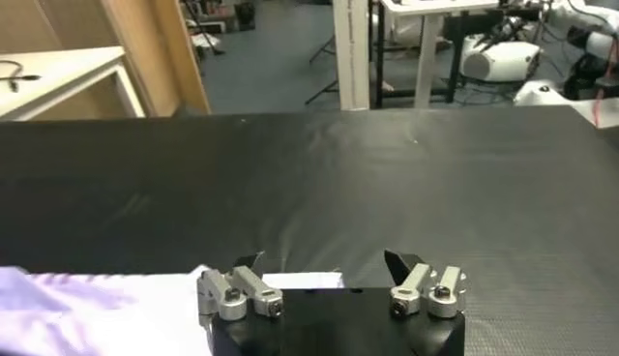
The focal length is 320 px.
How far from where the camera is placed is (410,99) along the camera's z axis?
2386 millimetres

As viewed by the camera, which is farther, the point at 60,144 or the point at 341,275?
the point at 60,144

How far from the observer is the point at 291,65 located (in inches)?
129.99

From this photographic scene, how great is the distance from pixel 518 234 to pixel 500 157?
0.435 feet

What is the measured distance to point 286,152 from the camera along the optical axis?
460 millimetres

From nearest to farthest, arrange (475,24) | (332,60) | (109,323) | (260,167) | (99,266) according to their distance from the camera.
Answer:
(109,323) → (99,266) → (260,167) → (475,24) → (332,60)

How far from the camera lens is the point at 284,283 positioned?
288mm

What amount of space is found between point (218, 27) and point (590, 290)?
17.399 feet

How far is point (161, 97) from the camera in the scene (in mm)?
2169

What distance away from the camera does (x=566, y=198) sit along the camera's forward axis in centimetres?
33.6

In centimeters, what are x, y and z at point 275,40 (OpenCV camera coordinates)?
(-47.9, -188.4, 417.8)

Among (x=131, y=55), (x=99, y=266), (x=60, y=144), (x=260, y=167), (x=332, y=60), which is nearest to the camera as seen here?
(x=99, y=266)

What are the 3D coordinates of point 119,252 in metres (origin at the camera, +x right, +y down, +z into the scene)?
(-0.206, 0.074, 0.339)

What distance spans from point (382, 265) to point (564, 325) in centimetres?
14.0

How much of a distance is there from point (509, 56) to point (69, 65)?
259.5cm

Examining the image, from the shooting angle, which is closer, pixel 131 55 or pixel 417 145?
pixel 417 145

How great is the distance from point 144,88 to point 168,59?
404mm

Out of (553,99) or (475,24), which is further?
(475,24)

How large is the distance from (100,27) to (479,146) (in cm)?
209.9

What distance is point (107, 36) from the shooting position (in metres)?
1.776

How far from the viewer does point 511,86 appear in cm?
235.4

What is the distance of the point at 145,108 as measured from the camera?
2.021m

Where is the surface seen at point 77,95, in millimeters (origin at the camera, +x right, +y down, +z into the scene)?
(-1581, -596, 2133)
